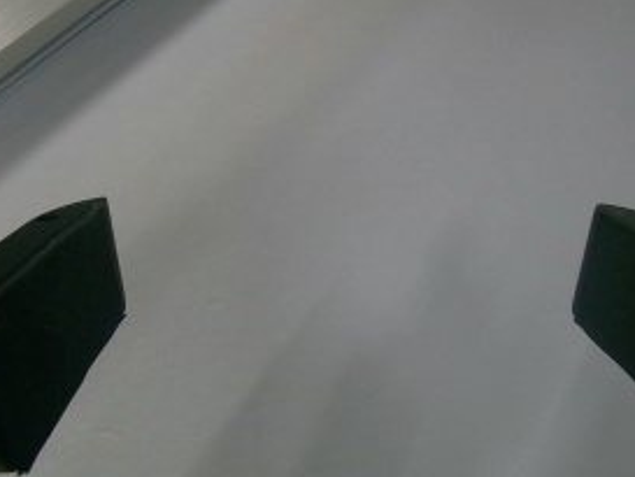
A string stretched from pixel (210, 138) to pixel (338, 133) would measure 1.9 in.
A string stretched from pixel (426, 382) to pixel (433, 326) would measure 0.6 in.
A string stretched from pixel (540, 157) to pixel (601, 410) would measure 3.3 in.
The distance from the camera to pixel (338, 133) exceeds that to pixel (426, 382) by 1.9 in.
